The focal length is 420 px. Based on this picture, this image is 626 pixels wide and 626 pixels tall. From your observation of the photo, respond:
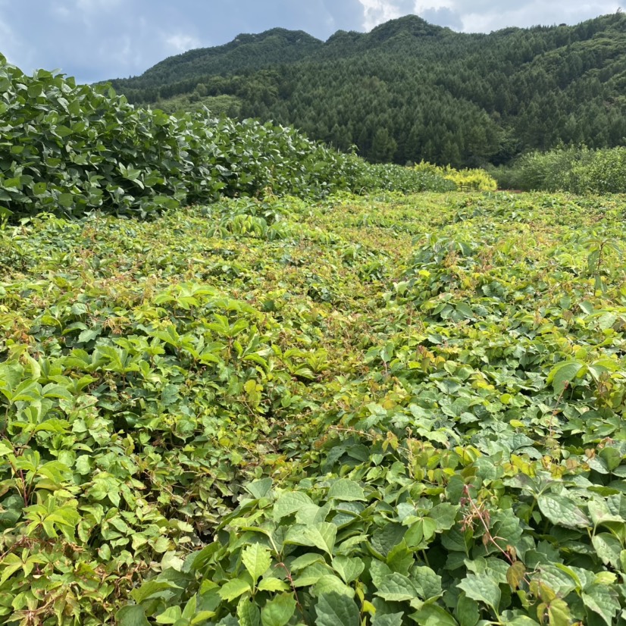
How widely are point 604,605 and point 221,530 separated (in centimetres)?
141

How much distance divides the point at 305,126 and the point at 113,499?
171ft

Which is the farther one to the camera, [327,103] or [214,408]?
[327,103]

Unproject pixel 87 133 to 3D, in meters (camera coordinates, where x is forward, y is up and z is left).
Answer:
(6.38, 2.70, 3.40)

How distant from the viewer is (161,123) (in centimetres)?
727

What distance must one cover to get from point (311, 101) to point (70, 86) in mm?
58150

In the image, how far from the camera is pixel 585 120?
137 feet

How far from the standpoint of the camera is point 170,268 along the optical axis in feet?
14.4

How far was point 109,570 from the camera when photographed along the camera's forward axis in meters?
1.74

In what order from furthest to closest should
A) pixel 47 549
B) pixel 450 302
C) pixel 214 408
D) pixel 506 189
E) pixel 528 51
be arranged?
pixel 528 51, pixel 506 189, pixel 450 302, pixel 214 408, pixel 47 549

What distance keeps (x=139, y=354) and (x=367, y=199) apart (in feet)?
29.1

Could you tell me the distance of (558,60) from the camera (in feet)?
214

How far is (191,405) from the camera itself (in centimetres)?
257

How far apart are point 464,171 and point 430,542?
3211cm

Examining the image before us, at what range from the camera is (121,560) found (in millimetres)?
1768

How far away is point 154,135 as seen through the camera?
7332 millimetres

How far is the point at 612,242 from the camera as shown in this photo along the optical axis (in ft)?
12.5

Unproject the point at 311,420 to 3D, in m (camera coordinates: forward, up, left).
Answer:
(2.69, -0.68, 0.01)

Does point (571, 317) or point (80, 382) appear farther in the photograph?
point (571, 317)

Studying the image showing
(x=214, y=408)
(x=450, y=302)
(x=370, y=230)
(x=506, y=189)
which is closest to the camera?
(x=214, y=408)

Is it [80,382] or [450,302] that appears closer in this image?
[80,382]

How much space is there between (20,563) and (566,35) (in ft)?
323

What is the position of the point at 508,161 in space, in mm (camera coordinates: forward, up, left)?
(48375, 17386, -22415)
